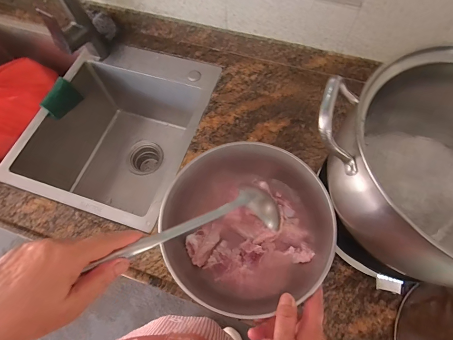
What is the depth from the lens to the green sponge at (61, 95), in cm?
71.4
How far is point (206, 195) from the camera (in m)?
0.385
